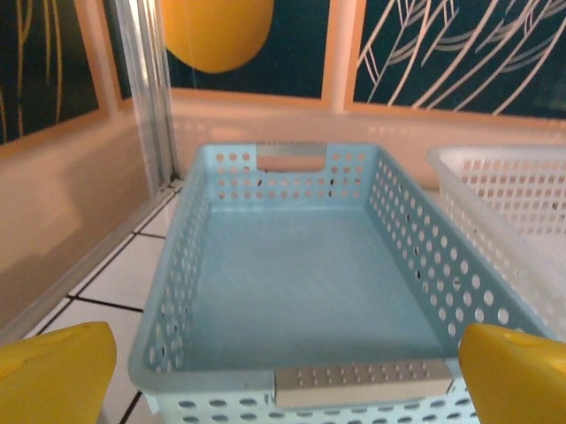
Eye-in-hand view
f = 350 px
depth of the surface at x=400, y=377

154 millimeters.

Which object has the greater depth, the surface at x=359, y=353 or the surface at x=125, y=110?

The surface at x=125, y=110.

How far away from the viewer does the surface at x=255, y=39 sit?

446 millimeters.

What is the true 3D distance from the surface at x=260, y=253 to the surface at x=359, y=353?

139 millimeters.

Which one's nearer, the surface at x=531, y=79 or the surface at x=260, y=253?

The surface at x=260, y=253.

